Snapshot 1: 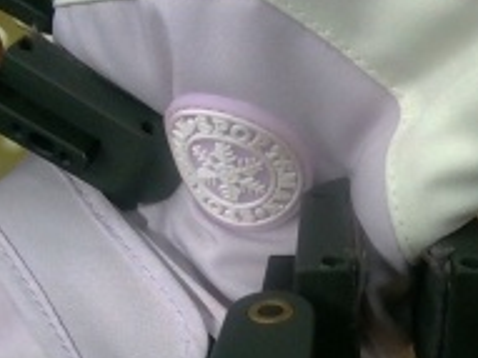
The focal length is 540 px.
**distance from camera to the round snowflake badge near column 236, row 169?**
I'd say 9.6 centimeters.

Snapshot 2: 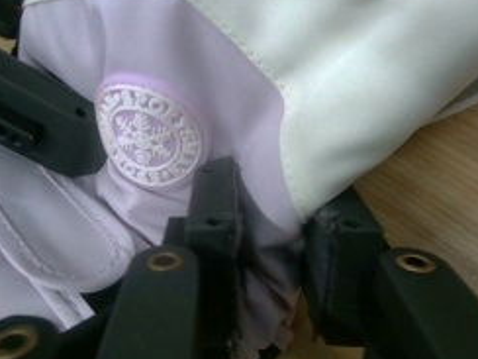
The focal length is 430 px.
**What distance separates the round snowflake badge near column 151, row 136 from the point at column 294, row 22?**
It's about 3.8 centimeters.

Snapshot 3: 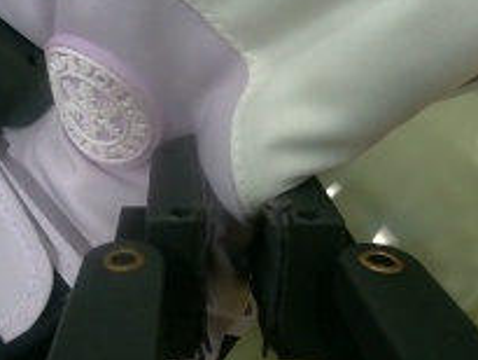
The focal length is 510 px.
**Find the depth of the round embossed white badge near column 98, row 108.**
Approximately 9.0 centimeters.

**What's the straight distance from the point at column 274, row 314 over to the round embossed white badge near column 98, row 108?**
Around 4.7 centimeters.

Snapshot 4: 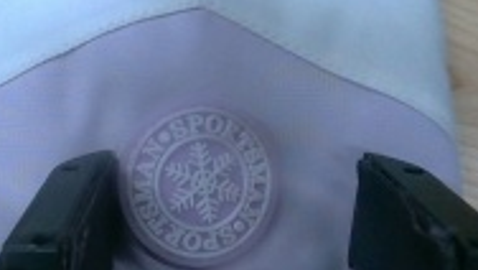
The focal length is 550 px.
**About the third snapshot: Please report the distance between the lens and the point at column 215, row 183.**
It's roughly 9.1 centimeters from the lens.

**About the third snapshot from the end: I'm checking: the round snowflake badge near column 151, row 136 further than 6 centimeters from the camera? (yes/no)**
yes

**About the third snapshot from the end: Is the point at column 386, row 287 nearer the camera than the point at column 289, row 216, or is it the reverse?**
That would be the point at column 386, row 287.

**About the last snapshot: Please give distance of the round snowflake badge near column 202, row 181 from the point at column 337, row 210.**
Around 2.5 centimeters.

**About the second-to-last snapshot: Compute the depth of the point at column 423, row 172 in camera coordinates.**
21.2 centimeters, roughly.

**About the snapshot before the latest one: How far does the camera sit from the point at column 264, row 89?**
Around 7.9 centimeters.

